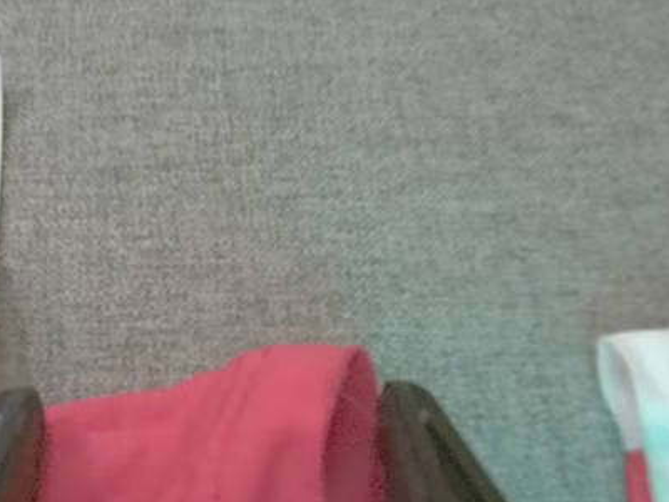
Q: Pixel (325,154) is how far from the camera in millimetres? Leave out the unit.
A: 130
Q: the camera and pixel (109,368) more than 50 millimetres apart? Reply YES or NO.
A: YES
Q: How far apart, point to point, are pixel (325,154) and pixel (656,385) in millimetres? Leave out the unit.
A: 57
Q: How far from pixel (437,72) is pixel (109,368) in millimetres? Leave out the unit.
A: 71
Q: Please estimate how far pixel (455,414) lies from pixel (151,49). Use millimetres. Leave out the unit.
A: 75
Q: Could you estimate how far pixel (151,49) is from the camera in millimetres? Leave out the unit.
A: 135
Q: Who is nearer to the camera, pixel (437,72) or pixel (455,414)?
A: pixel (455,414)
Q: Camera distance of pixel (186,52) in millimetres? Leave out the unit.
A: 136
